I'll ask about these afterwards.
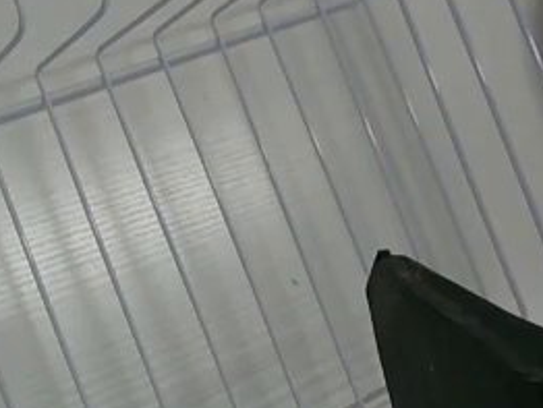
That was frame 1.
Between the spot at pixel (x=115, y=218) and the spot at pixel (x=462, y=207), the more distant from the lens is the spot at pixel (x=462, y=207).
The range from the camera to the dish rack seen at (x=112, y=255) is 35.5 centimetres.
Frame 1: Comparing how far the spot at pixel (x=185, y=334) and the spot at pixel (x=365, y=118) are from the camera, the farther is the spot at pixel (x=365, y=118).
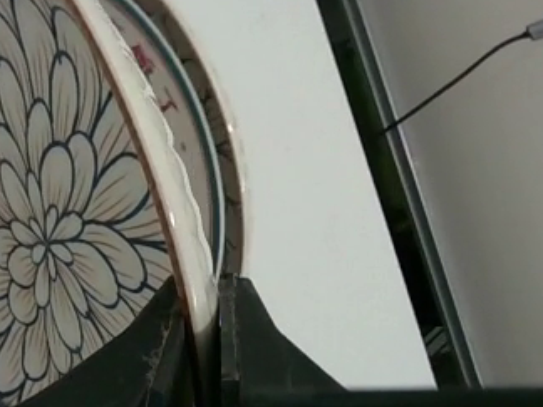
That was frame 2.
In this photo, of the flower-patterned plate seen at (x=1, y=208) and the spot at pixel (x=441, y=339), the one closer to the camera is the flower-patterned plate seen at (x=1, y=208).
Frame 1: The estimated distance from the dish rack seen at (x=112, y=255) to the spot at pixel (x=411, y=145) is 17.6 centimetres.
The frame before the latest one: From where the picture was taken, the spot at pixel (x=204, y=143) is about 38.4 centimetres away.
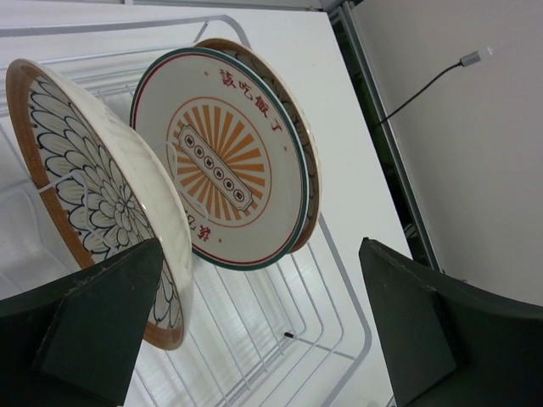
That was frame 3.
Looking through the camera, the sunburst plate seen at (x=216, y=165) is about 29.3 centimetres away.
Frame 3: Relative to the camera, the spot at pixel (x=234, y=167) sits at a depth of 28.4 centimetres.
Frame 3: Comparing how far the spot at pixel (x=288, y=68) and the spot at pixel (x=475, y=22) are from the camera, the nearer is the spot at pixel (x=288, y=68).
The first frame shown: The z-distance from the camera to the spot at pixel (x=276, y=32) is 41.0 centimetres.
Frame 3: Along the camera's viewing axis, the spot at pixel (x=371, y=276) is 13.1 centimetres out.
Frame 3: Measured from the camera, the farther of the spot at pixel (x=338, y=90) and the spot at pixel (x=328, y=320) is the spot at pixel (x=338, y=90).
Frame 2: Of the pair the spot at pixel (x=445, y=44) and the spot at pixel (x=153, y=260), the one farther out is the spot at pixel (x=445, y=44).
